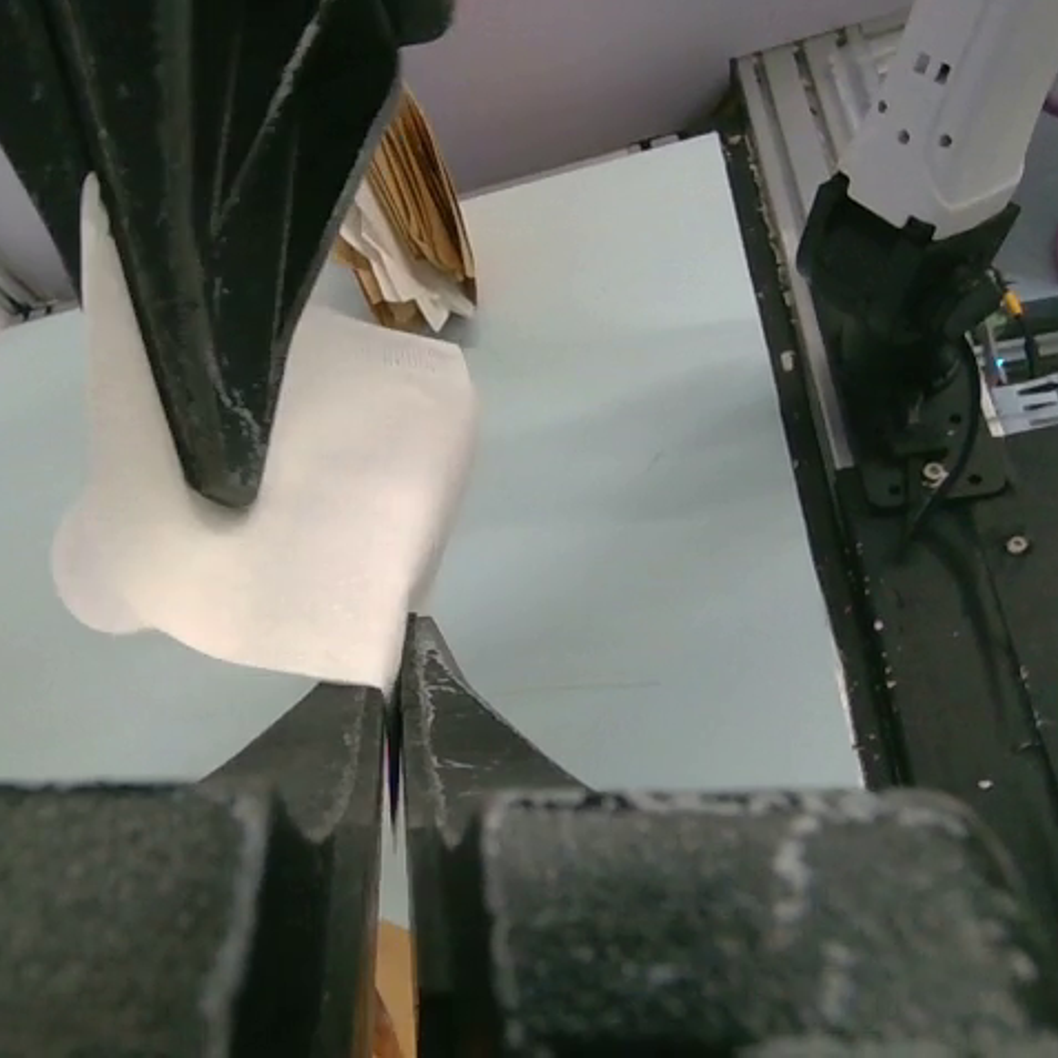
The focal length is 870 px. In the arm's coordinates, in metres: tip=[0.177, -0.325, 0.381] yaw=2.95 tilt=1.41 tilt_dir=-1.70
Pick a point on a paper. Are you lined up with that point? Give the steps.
Paper: pixel (302, 582)
Going straight down, the gripper lands at: (396, 635)
Offset right in the image ≈ -0.007 m
Offset up in the image ≈ 0.001 m
Image right, in the arm's axes = (cos(yaw), sin(yaw)) = (cos(2.95), sin(2.95)) = (-0.982, 0.190)
Image up, in the arm's axes = (-sin(yaw), cos(yaw)) = (-0.190, -0.982)
Move = offset right · image right + offset up · image up = -0.007 · (-0.982, 0.190) + 0.001 · (-0.190, -0.982) = (0.007, -0.002) m
New position = tip + move = (0.177, -0.325) + (0.007, -0.002) = (0.184, -0.327) m
Distance to move = √(0.007² + (-0.002)²) = 0.007 m
Lined up (within 0.02 m)? 0.007 < 0.02, so yes
